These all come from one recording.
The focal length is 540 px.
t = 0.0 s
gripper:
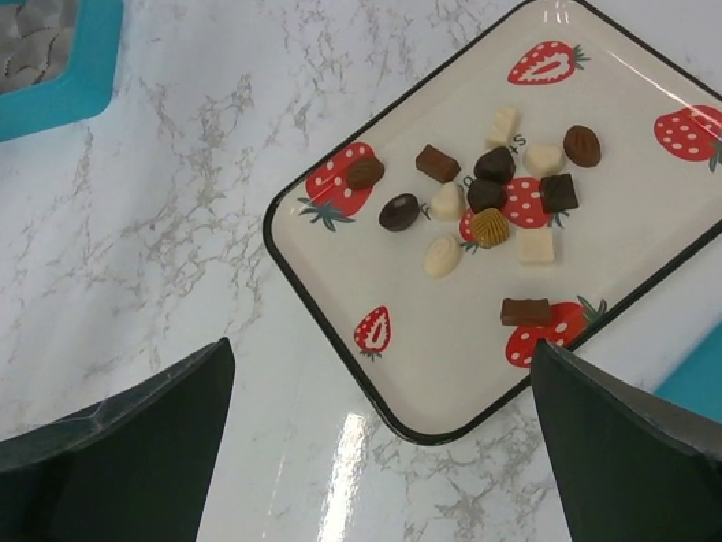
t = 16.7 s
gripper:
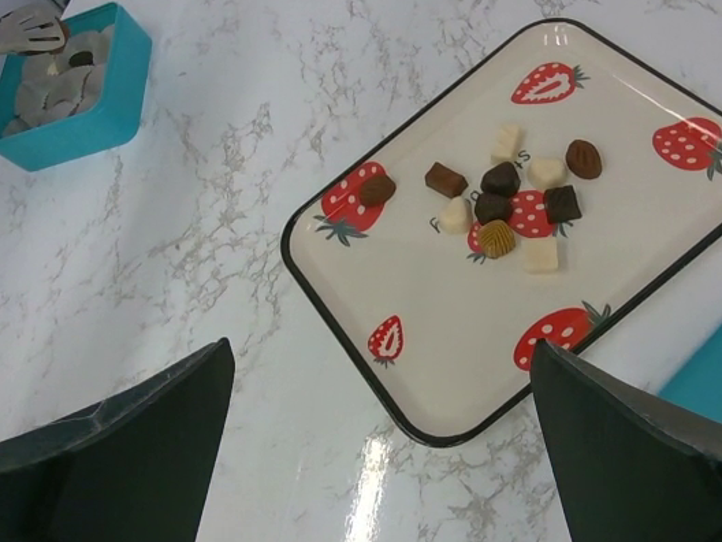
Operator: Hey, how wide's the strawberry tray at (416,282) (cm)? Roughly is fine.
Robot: 35
